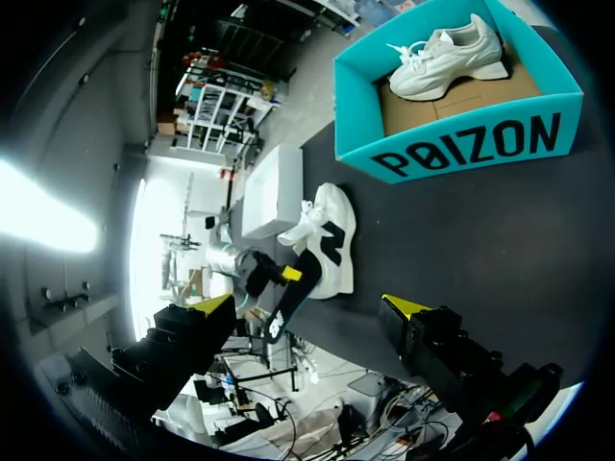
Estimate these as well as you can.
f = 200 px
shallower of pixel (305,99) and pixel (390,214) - pixel (390,214)
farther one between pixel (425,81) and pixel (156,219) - pixel (156,219)
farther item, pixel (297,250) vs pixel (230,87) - pixel (230,87)
